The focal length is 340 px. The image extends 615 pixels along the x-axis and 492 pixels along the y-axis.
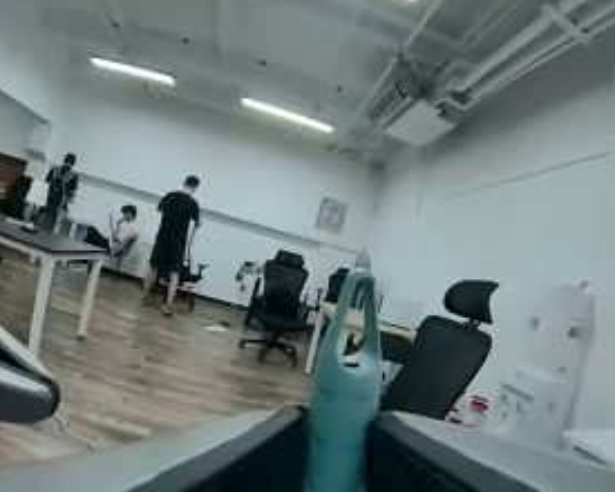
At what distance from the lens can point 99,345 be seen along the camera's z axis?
241.5 cm

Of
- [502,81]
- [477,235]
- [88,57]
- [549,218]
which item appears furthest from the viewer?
[88,57]

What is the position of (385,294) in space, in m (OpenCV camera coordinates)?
(0.955, 0.592, 4.029)

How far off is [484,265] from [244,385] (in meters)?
2.089

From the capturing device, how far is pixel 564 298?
1390 millimetres

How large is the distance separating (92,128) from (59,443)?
16.651 ft

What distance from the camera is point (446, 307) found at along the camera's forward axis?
1.460 metres

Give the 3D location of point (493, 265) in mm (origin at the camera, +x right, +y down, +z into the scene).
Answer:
(1355, 138, 2250)

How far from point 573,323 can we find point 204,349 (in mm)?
2931

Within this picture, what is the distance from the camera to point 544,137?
200.2 cm

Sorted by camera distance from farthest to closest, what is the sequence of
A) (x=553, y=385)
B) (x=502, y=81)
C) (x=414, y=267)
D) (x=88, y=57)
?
(x=88, y=57)
(x=414, y=267)
(x=502, y=81)
(x=553, y=385)

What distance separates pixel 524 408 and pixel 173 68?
5.187 m

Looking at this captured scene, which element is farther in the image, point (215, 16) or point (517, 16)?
point (215, 16)

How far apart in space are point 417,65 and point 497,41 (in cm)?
76.2

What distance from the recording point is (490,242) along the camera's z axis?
2345 millimetres

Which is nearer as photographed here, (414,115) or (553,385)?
(553,385)

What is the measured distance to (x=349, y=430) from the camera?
91mm

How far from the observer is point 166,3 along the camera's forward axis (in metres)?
3.131

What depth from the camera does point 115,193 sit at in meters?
4.926

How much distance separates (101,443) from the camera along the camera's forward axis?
133.8 cm

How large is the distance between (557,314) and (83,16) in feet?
19.170

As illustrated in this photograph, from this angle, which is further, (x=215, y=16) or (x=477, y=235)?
(x=215, y=16)

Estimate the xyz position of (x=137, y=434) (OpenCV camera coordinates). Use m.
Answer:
(-0.881, 0.954, 1.510)
